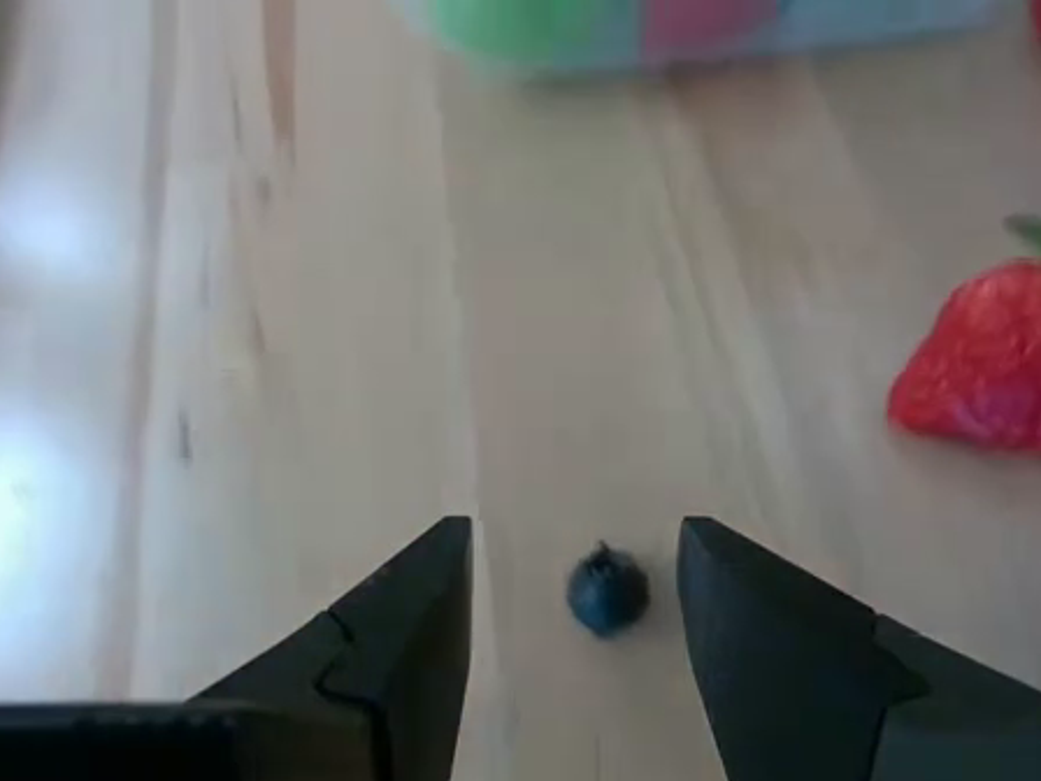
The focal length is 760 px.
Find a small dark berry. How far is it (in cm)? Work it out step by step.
Position in the image: (607, 591)
Edge pixels: (578, 622), (635, 564)
Span in the image = √((635 - 578)² + (622 - 564)²) = 81 px
Actual span ≈ 1.5 cm
Distance = focal length · actual span / span in the image = 760 · 1.5 / 81 = 14.1 cm
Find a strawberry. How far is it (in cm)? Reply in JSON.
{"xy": [1018, 370], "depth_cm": 11.4}
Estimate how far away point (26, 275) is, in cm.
22.7
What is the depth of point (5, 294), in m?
0.227
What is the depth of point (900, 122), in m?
0.160
